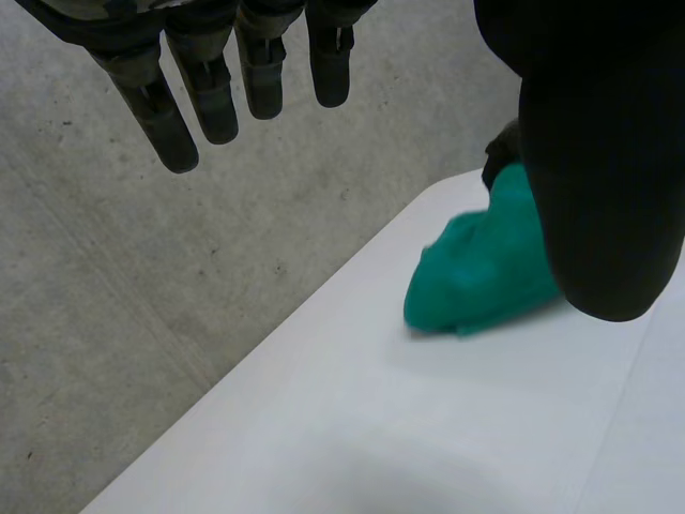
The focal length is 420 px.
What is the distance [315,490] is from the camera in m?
0.34

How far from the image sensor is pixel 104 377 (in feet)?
1.88

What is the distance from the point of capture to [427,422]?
0.34m

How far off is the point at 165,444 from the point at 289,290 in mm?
305

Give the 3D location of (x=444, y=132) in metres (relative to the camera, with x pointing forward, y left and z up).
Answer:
(1.025, -0.247, 0.314)

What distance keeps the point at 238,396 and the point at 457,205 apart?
1.560 feet

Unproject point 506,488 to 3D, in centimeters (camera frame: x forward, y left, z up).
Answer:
(25.8, -10.1, -14.1)

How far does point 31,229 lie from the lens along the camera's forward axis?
1.761 feet

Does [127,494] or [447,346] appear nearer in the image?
[447,346]

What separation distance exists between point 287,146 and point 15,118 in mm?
395

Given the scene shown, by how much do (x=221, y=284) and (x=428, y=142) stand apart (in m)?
0.60

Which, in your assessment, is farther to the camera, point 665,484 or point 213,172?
point 213,172

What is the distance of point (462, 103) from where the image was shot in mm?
1075

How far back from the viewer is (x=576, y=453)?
0.831 ft

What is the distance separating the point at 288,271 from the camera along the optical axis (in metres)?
0.75

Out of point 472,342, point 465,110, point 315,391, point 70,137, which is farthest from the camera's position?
point 465,110

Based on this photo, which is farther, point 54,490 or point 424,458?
point 54,490

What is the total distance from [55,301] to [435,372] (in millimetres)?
491

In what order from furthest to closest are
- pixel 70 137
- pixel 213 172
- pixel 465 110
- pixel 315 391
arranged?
pixel 465 110, pixel 213 172, pixel 70 137, pixel 315 391

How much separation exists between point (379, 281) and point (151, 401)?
37.7 centimetres

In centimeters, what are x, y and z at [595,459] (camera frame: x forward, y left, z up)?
(24.4, -14.8, -11.7)

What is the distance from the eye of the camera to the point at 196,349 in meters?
0.65

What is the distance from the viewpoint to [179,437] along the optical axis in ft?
1.85
